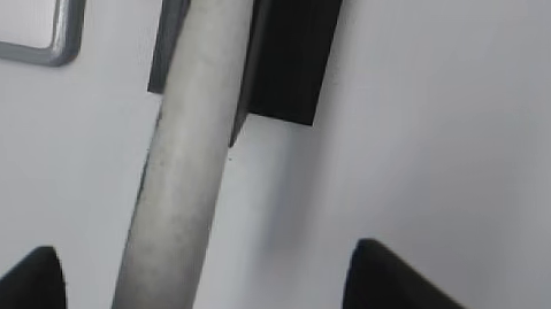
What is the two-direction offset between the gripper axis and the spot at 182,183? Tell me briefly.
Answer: 5 millimeters to the left and 20 millimeters up.
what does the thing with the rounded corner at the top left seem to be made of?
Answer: it looks like it's made of grey metal.
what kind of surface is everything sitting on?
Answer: it's a plain, smooth, whitish surface.
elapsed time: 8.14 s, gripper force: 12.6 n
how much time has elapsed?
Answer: 8.14 s have elapsed.
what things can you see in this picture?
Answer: there's a long pale bar-like object, a black blocky thing beneath it, the rounded corner of a grey-rimmed item, and two dark gripper fingertips.
